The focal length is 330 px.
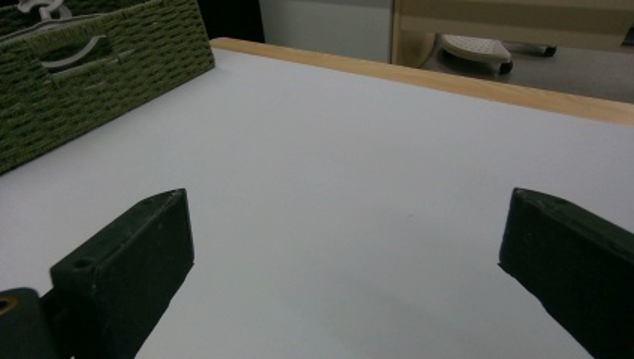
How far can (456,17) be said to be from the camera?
1279 millimetres

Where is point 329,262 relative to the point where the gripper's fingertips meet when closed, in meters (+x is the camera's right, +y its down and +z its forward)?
(0.001, 0.056, 0.132)

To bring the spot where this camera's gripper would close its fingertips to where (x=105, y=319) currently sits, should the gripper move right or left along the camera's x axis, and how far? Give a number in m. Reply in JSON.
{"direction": "left", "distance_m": 0.047}

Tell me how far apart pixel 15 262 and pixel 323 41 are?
157.1 centimetres

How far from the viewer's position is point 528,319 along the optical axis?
0.20m

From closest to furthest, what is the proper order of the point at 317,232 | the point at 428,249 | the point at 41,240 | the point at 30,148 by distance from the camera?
the point at 428,249 → the point at 317,232 → the point at 41,240 → the point at 30,148

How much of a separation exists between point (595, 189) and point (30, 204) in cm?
53.0

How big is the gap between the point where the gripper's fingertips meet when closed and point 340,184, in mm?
195

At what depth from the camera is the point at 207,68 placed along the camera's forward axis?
540 millimetres

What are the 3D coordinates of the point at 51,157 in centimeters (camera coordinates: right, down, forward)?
(-31.9, -2.6, 38.9)

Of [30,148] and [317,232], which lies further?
[30,148]

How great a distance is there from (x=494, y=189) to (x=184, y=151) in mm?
322

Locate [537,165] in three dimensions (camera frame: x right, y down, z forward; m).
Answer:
(0.206, -0.013, 0.301)

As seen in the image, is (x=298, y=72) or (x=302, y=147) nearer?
(x=302, y=147)

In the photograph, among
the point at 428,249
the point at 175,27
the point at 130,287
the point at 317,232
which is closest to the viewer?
the point at 130,287

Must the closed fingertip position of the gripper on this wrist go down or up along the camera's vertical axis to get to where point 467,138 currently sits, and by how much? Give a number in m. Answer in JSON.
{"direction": "up", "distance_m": 0.050}

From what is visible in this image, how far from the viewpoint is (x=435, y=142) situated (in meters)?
0.34

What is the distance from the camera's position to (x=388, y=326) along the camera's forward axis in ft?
0.67

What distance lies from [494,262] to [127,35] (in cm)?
49.6

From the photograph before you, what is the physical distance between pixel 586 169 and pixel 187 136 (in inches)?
16.39

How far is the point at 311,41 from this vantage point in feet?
5.42

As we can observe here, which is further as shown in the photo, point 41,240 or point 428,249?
point 41,240

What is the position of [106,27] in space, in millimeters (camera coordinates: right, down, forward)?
(-266, -192, 409)

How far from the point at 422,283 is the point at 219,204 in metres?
0.19

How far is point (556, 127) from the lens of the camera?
0.34 meters

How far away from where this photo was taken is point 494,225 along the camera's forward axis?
255mm

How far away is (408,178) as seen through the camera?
0.30 metres
